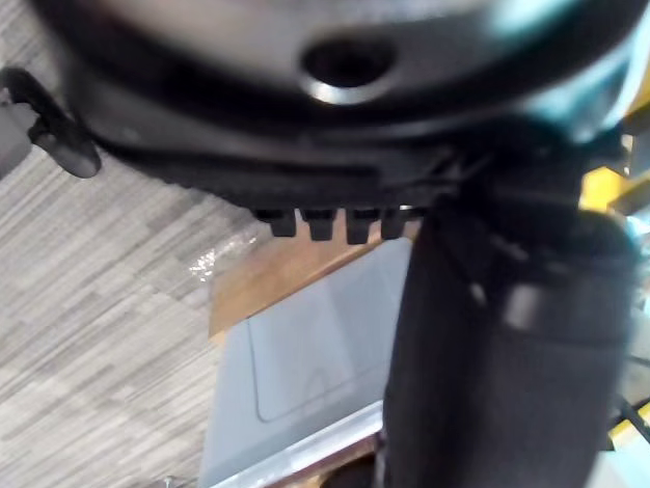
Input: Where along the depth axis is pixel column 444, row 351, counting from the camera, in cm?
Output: 5.1
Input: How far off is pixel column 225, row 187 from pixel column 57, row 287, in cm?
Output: 102.4
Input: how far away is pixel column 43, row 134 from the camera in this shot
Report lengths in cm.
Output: 54.3
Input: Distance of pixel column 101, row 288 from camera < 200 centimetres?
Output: Yes
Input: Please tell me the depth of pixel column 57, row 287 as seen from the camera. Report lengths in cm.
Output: 83.0
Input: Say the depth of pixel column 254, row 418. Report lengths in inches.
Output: 19.2
